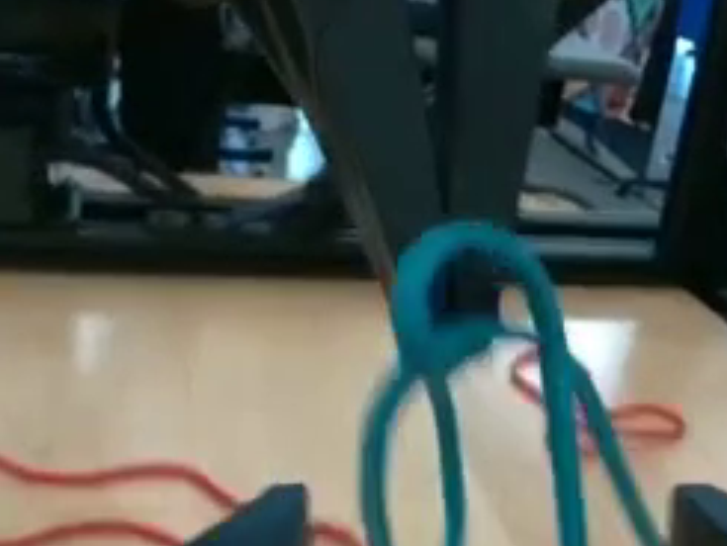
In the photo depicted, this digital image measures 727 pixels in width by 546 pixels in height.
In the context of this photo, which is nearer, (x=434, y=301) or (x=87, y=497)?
(x=434, y=301)

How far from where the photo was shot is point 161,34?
2.556 feet

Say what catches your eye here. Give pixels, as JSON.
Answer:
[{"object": "hanging band", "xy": [443, 440]}]

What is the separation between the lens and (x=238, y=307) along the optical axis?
44.5cm

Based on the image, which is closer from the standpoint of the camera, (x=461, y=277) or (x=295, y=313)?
(x=461, y=277)

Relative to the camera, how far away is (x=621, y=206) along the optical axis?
63.9 cm

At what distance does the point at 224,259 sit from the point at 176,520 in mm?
205

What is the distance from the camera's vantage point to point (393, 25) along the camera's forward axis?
112mm

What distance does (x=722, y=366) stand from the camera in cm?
44.0

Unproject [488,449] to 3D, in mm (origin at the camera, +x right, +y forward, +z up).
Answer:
(46, 347, -65)

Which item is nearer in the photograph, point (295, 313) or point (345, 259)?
point (295, 313)

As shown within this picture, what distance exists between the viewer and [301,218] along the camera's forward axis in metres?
0.496

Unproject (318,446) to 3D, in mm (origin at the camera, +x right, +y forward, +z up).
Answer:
(-15, 337, -62)

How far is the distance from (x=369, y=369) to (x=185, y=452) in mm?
99

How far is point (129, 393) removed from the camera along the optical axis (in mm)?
359

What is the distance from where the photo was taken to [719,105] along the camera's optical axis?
497 mm

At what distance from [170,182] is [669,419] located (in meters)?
0.278

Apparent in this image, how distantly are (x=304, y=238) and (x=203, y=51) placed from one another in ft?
1.148
